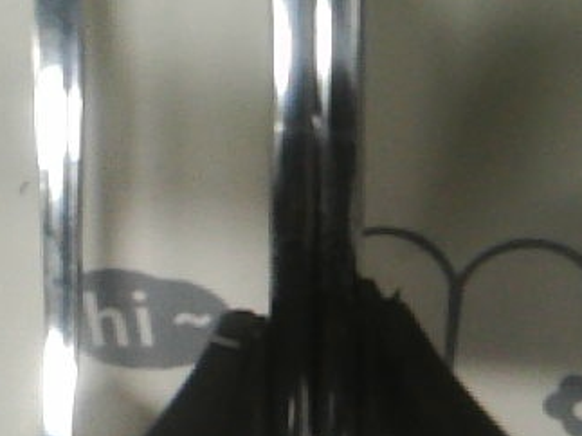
Out of the spot at (0, 310) and the spot at (458, 233), which one is the farther away?
Answer:
spot at (0, 310)
Depth to the spot at (390, 262), please. I need it in millimeters. Number only.
Answer:
138
At what distance from the camera does the spot at (69, 332) appear? I need it in millimeters. Number only.
Answer:
152
distance camera the spot at (388, 226)
I need it in millimeters. Number only.
Answer:
135
Let me know the depth of the spot at (154, 172). I need it in millimeters. Number only.
Answer:
139
what is distance of the spot at (101, 244) to the camera
I need it in millimeters. Number only.
Answer:
146
How far does the spot at (0, 310) sit from the spot at (388, 226)? I need it in millimeters. Number only.
Answer:
68
If you measured straight from the spot at (69, 332) to the spot at (390, 262) with a ruler, what would you get? I need it in millimeters. Number only.
Answer:
55
